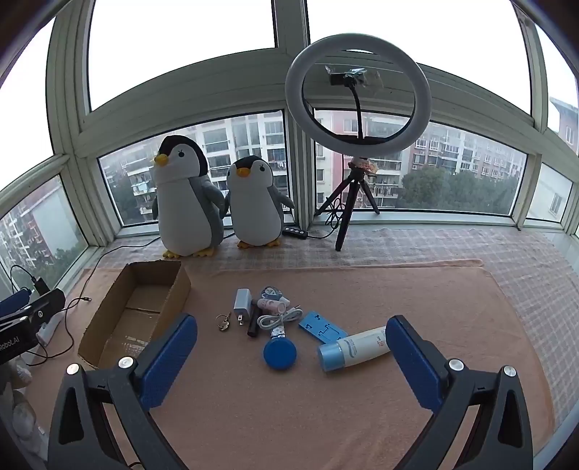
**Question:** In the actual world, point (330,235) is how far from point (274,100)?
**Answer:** It's about 0.356 m.

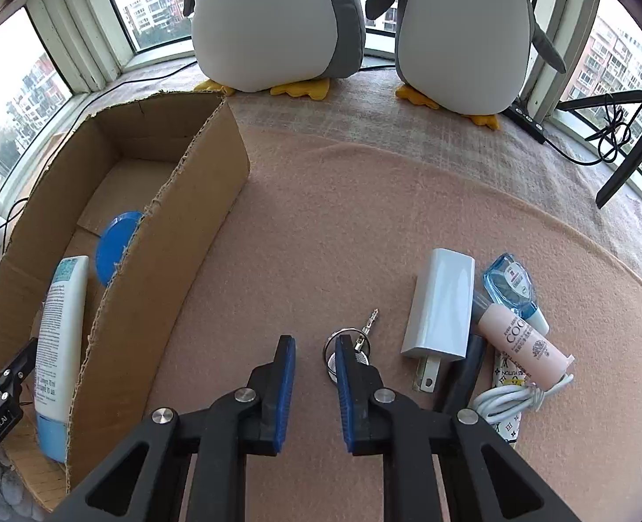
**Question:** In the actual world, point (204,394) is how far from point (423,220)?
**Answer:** It's about 0.161 m.

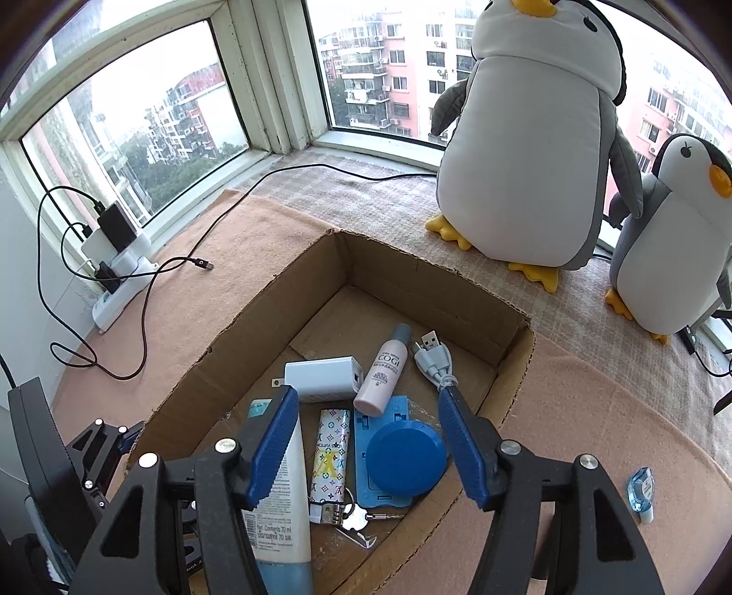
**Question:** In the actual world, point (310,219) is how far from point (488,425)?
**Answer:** It's about 0.300 m.

